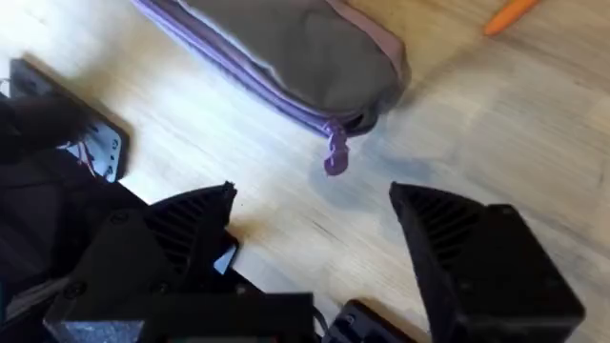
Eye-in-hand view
- Give the depth of the point at 317,114 relative to the camera. I need it in centimetres. Roughly is fine.
- Roughly 20 centimeters.
- Give the depth of the point at 221,168 relative to the camera. I need it in centimetres. Roughly is fine.
- Roughly 36 centimeters.
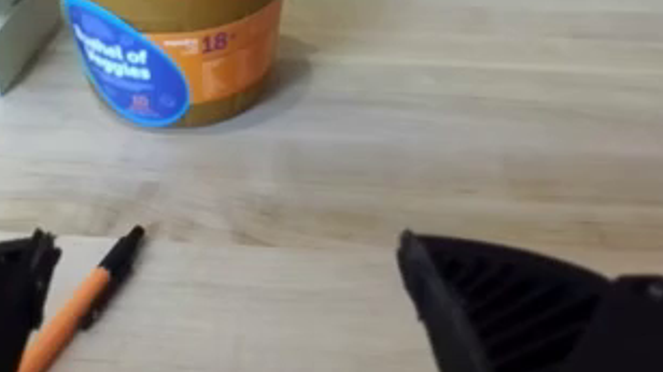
- Give the depth of the point at 332,56 relative to the camera. I need it in centimetres. Roughly is fine.
- Roughly 54 centimeters.
- Give the depth of the point at 317,164 relative to the camera. I need it in centimetres. Roughly is fine.
- Roughly 45 centimeters.
